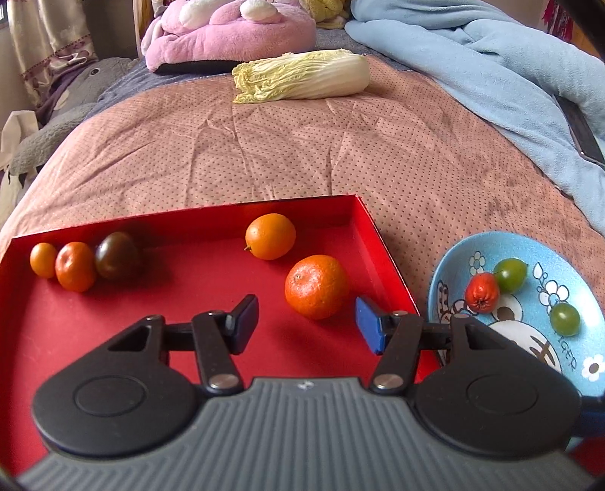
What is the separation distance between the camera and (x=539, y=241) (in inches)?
8.10

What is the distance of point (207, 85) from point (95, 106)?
1.084 feet

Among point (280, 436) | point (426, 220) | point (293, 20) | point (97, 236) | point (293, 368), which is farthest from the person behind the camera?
point (293, 20)

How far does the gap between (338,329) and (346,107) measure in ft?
1.02

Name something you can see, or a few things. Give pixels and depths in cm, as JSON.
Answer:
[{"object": "red tray", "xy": [189, 289], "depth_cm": 18.4}, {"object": "napa cabbage", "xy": [302, 77], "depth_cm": 36.0}, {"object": "pink plush", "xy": [230, 34], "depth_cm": 39.4}, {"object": "light blue blanket", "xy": [491, 68], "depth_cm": 35.0}, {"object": "dark tomato", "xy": [117, 255], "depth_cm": 16.5}, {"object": "pink dotted bedcover", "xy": [264, 150], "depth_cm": 29.9}]

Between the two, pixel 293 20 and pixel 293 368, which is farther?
pixel 293 20

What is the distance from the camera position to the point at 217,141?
30.5cm

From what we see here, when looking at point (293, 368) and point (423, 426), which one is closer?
point (423, 426)

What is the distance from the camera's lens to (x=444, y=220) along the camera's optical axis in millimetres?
243

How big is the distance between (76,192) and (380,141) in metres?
0.36

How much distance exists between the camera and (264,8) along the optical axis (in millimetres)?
366

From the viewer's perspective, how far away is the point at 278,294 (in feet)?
0.62

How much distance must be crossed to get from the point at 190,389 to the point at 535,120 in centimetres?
52.0

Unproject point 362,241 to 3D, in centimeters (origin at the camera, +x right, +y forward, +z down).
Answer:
(4.3, 21.6, 0.7)

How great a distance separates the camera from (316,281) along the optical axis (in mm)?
149

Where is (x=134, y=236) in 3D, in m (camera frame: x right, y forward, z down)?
(-0.137, 0.193, 0.003)

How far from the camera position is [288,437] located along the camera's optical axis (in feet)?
0.14

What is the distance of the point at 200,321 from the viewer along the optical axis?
0.09m
